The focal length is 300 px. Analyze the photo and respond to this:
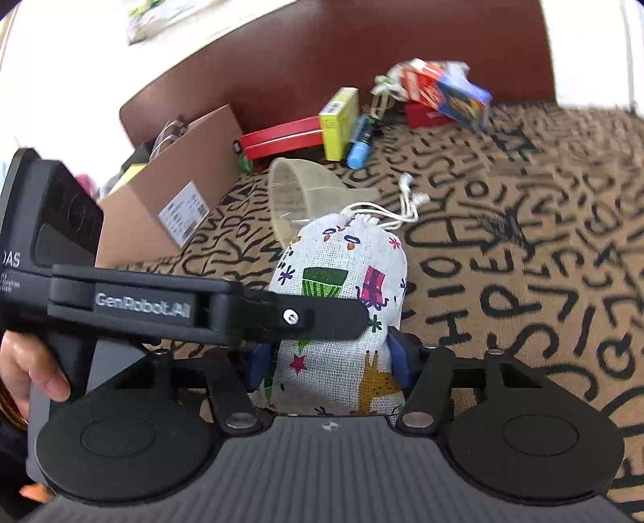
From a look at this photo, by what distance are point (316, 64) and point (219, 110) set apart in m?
0.157

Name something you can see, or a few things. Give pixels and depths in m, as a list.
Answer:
- blue marker (360, 145): 0.321 m
- brown cardboard box (169, 193): 0.302 m

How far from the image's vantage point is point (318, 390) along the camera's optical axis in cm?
10.9

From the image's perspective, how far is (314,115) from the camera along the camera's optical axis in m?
0.433

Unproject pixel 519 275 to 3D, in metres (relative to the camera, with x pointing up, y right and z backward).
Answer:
(-0.006, 0.123, -0.168)

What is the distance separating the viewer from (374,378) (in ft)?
0.345

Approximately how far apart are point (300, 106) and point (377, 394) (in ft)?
1.456

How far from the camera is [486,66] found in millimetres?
306

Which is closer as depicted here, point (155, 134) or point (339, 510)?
point (339, 510)

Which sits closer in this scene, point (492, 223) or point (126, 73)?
point (492, 223)

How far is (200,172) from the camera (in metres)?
0.349

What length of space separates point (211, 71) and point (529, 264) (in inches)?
20.61

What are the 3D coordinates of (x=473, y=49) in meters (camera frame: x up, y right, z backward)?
(0.292, 0.197, -0.296)

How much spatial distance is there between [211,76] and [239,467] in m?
0.547

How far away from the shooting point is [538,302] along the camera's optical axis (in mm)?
150

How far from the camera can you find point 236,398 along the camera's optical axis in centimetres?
6.6

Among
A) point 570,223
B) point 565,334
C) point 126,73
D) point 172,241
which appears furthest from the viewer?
point 126,73

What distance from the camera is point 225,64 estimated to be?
1.303 feet
